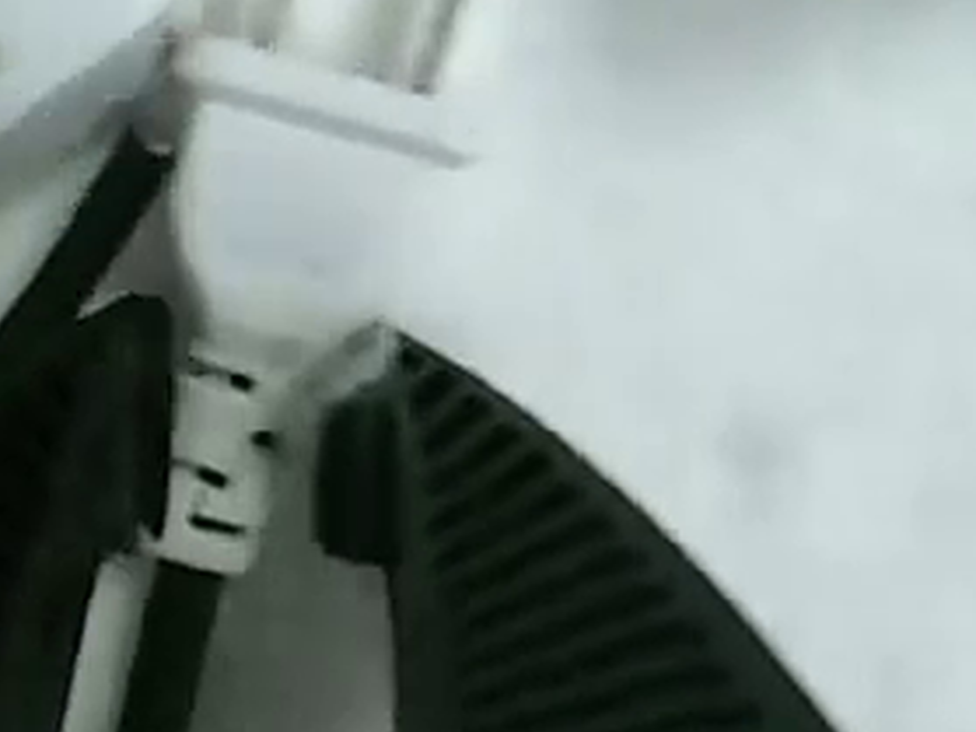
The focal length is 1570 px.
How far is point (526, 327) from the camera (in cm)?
12.1
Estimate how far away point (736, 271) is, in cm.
12.0
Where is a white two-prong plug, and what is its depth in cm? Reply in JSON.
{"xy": [327, 134], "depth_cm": 12.0}
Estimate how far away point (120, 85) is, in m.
0.12
